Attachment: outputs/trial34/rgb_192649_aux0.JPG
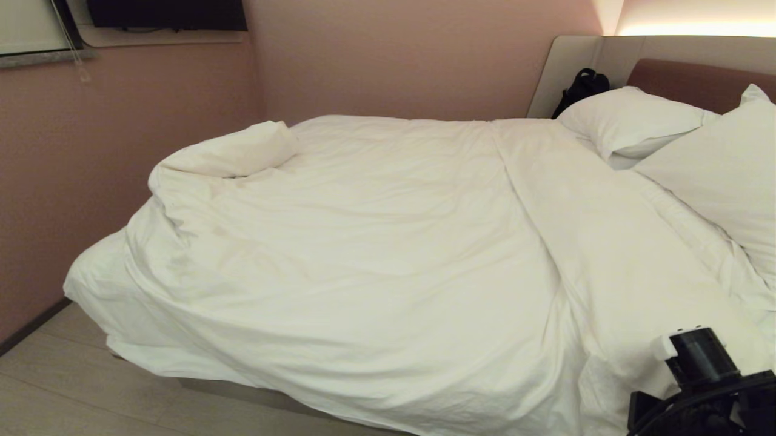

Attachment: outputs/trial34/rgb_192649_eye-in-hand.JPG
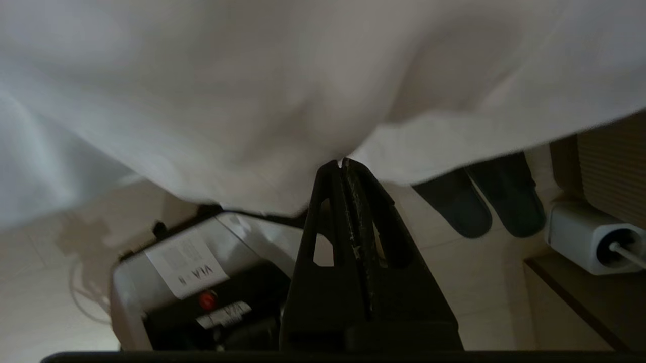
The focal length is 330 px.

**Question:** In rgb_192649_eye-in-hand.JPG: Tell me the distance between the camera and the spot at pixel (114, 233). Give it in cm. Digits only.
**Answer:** 93

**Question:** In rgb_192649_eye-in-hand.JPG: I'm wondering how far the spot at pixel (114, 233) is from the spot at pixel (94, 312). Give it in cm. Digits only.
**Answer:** 32

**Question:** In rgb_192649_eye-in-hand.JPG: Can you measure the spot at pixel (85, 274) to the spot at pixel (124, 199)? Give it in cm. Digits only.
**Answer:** 31

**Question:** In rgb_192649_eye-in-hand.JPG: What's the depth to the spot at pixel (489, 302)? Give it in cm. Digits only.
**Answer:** 101

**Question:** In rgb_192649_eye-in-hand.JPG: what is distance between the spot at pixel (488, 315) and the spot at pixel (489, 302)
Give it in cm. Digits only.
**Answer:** 5

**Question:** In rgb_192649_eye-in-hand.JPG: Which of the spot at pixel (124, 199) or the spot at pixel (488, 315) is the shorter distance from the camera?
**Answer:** spot at pixel (124, 199)

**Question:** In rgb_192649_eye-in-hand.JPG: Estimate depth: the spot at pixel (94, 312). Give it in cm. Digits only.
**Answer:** 103

